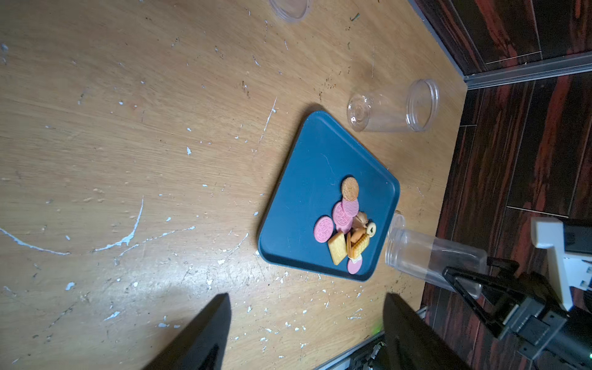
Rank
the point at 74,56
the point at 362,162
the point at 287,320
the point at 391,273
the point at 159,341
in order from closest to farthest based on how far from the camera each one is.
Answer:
1. the point at 74,56
2. the point at 159,341
3. the point at 287,320
4. the point at 362,162
5. the point at 391,273

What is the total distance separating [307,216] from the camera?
1.094ft

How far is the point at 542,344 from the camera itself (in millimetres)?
212

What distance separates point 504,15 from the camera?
427 mm

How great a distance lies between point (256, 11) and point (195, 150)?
0.549 ft

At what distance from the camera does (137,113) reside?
19.2cm

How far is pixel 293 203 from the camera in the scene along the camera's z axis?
1.028 ft

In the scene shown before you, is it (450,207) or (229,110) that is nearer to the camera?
(229,110)

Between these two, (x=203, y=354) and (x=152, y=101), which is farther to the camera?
(x=152, y=101)

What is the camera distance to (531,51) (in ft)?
1.686

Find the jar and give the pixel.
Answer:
(429,256)

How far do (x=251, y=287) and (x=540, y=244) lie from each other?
352 mm

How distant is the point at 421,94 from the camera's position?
27.7cm

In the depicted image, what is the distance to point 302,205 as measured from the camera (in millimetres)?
324

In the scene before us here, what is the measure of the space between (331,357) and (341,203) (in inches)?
12.51

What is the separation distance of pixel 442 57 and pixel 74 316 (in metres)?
0.788

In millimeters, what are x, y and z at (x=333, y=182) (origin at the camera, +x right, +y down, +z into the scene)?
(52, -7, 358)

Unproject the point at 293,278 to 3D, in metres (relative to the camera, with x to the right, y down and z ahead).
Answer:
(-0.016, 0.139, 0.338)
